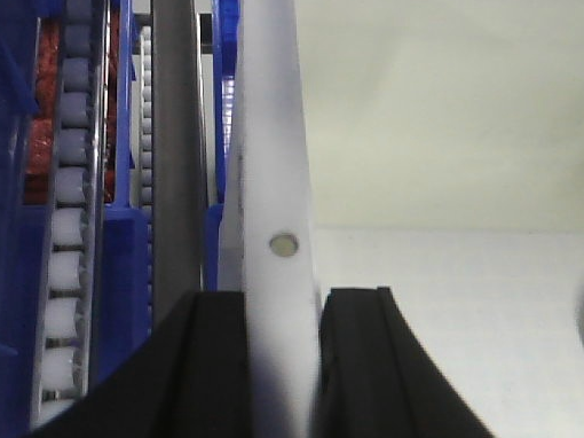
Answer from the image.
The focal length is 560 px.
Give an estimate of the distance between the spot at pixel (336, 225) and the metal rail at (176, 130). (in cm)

approximately 16.8 cm

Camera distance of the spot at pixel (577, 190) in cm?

approximately 34.6 cm

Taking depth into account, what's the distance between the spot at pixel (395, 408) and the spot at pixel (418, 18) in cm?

approximately 19.3 cm

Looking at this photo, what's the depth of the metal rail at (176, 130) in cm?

approximately 45.5 cm

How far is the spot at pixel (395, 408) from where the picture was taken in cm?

approximately 8.0 cm

